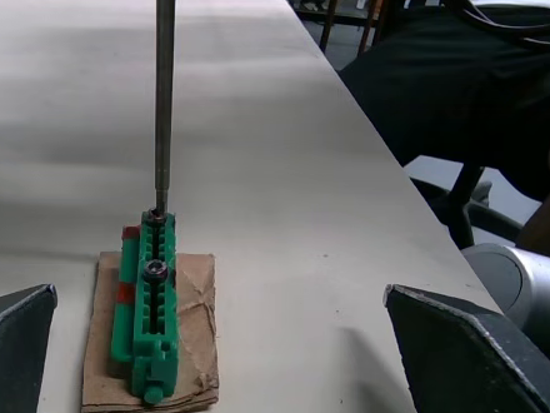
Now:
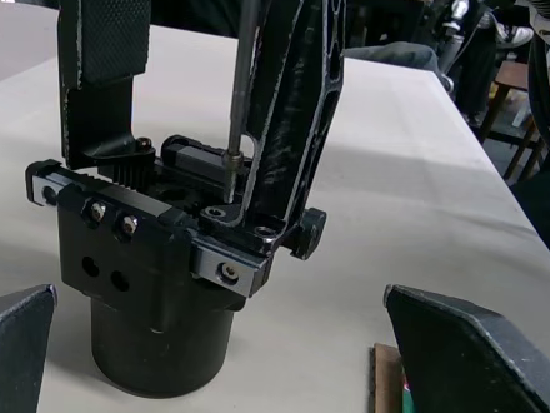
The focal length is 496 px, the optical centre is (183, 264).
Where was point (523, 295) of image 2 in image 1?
[322, 150]
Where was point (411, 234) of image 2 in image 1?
[197, 106]
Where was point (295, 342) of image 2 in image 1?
[16, 271]
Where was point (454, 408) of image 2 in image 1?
on the gripper
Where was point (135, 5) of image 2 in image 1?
out of view
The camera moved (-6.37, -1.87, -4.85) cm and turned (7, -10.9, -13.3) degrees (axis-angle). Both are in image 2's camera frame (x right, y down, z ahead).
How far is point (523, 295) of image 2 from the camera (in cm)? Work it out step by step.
In image 1: (322, 150)
Lens distortion: too large to triangulate
Depth ≈ 22.6 cm
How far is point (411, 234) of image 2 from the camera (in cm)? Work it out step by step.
In image 1: (197, 106)
Lens distortion: small
With the camera's turn undone = (197, 106) rotated by (-7, 10.9, 13.3) degrees = (320, 185)
Parallax in x = 320 - 411 = -91 px
Pixels from centre = 320 - 183 = 137 px
Depth = (focal length · move right - pixels from centre · move ahead) / parallax = (496 · (-6.37) - 137 · (-4.85)) / (-91) = (-3159.52 - (-664.45)) / (-91) = -2495.07 / (-91) = 27.4 cm
